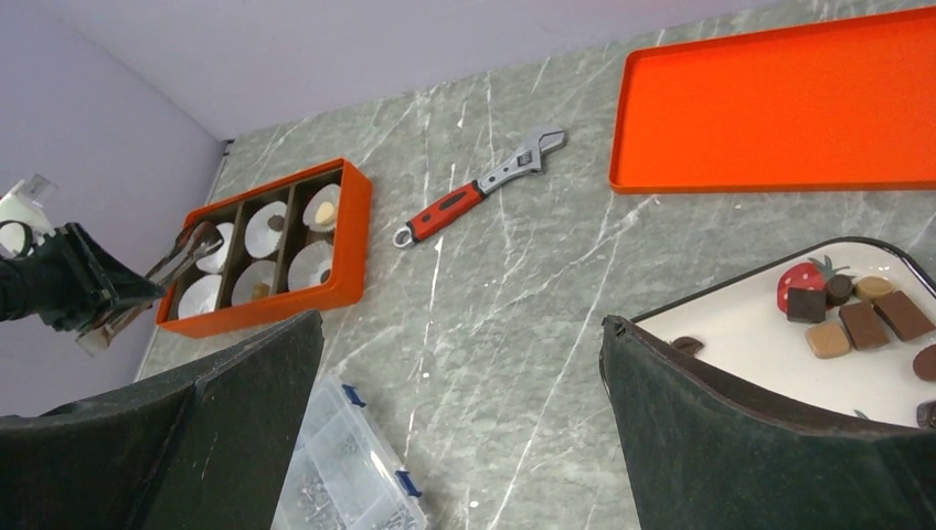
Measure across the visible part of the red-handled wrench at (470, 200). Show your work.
True size ≈ 24.3 cm
Endpoints: (407, 247), (563, 131)
Size in pixels = √((563 - 407)² + (247 - 131)²) = 194 px
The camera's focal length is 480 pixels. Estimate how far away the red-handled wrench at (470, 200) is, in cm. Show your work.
Distance = focal length × true size / size in pixels = 480 × 24.3 / 194 = 60.1 cm
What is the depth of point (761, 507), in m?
0.065
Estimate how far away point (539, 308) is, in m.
0.512
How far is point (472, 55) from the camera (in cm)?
68.9
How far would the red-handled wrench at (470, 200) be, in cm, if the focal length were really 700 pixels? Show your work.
Distance = focal length × true size / size in pixels = 700 × 24.3 / 194 = 87.7 cm
